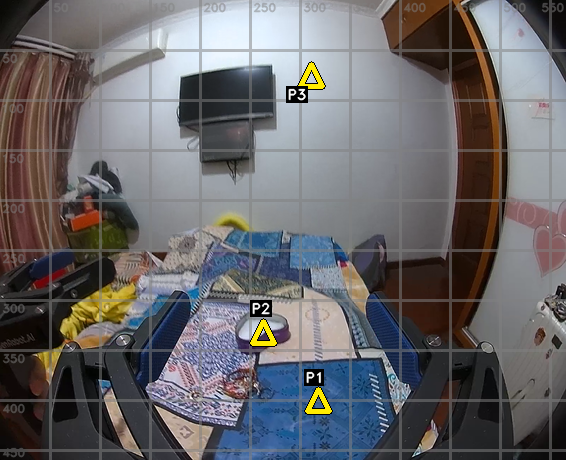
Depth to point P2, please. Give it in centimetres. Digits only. 36.6
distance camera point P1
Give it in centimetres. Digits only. 22.6
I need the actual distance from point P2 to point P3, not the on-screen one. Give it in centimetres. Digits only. 172.3
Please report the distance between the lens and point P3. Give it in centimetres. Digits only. 134.0
